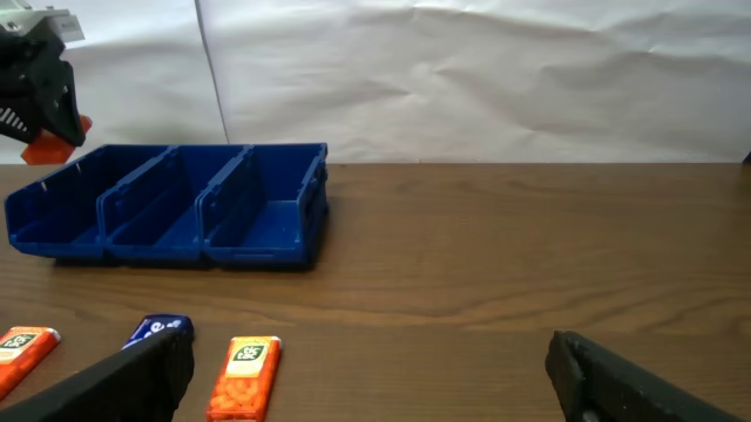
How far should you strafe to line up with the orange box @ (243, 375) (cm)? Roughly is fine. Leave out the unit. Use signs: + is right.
-9
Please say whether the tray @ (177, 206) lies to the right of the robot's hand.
No
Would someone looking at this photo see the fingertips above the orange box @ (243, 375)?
Yes
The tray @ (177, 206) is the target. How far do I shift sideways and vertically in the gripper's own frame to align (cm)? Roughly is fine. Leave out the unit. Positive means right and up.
-25, -14
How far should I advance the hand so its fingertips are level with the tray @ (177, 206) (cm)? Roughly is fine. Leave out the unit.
34
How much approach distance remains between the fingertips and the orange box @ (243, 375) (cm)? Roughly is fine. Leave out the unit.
11
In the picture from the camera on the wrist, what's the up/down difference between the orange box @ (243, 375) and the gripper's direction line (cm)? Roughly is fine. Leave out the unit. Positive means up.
-15
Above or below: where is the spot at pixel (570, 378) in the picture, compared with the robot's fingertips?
Below
